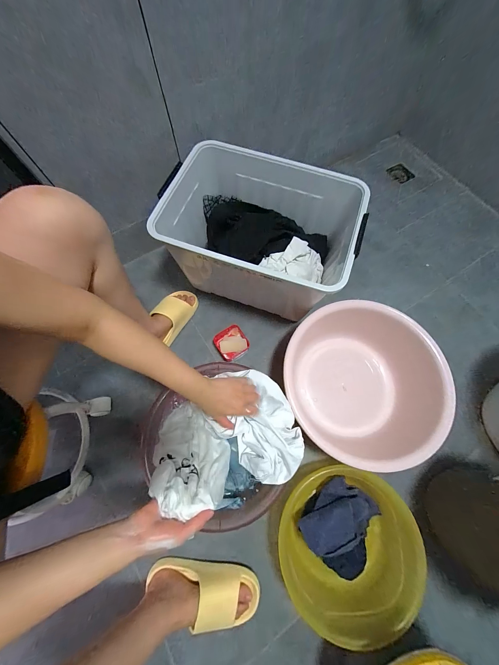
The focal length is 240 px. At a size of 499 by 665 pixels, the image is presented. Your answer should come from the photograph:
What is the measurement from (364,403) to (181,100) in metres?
0.867

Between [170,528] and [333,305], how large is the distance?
0.555 metres

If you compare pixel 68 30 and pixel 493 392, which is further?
pixel 493 392

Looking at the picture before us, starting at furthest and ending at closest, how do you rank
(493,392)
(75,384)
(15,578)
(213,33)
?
(493,392) > (75,384) > (213,33) > (15,578)

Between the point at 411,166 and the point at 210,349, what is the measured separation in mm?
1089

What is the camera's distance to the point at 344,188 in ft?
1.846

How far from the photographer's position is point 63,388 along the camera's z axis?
59.3cm

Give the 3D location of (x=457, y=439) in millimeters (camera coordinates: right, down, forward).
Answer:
(610, 314, 692)

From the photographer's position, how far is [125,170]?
0.611m

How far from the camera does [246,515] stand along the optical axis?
0.492 meters

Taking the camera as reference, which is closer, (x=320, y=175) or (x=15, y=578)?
(x=15, y=578)

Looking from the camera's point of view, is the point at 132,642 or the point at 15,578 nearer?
the point at 15,578

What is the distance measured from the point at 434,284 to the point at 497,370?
0.308m

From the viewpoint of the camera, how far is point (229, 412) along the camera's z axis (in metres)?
0.463

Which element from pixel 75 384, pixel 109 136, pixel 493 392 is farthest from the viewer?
pixel 493 392

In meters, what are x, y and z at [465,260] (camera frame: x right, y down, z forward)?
(0.756, -0.252, 0.824)

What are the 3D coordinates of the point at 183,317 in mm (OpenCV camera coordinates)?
(-195, -45, 698)

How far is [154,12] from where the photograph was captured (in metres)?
0.353

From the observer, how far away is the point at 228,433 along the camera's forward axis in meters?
0.512

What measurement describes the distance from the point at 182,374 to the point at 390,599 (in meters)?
0.618

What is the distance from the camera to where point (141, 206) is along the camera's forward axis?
2.273 feet

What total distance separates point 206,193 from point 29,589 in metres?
0.798

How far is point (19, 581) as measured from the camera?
26.4 cm
